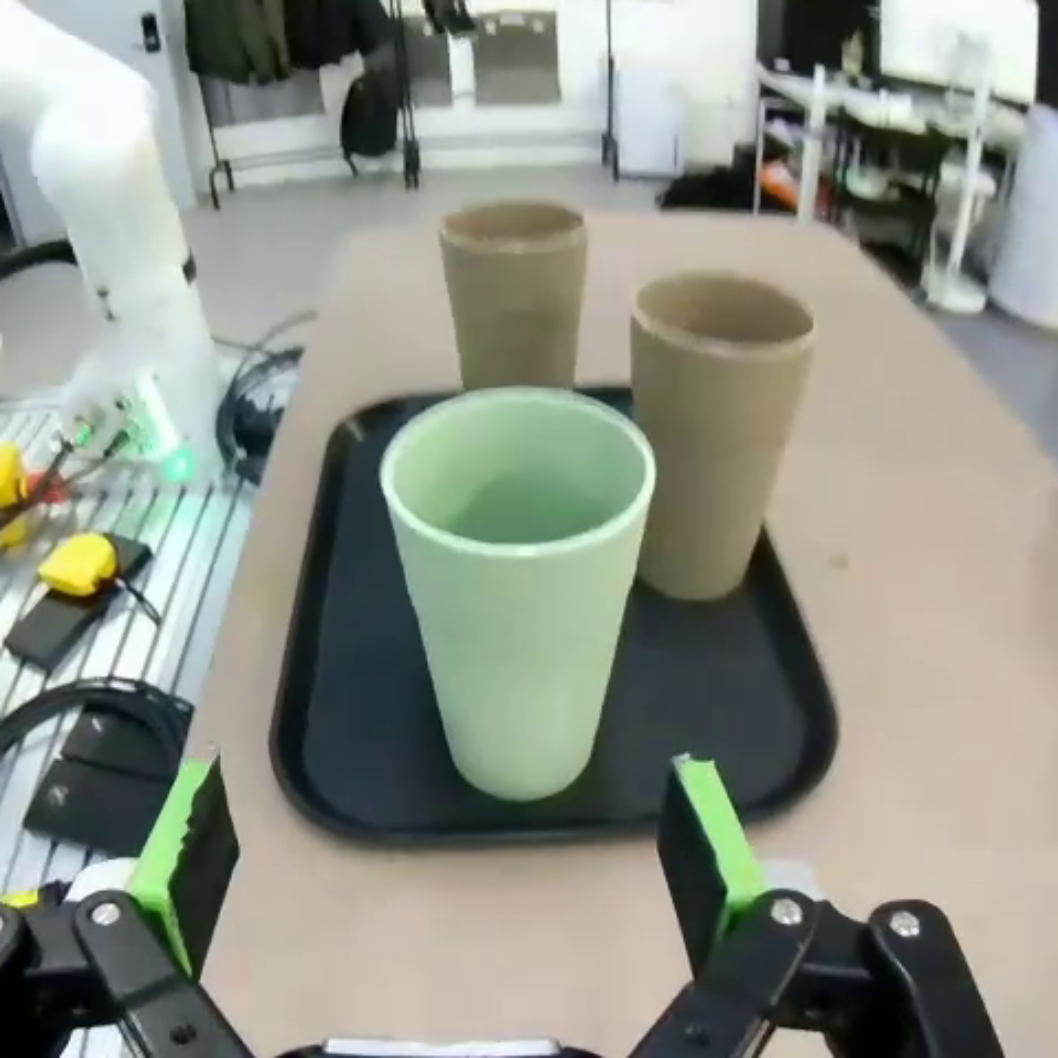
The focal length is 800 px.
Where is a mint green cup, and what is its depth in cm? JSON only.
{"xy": [519, 583], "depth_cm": 22.9}
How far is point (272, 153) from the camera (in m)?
3.745
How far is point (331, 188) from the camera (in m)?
3.722
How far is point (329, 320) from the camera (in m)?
0.698
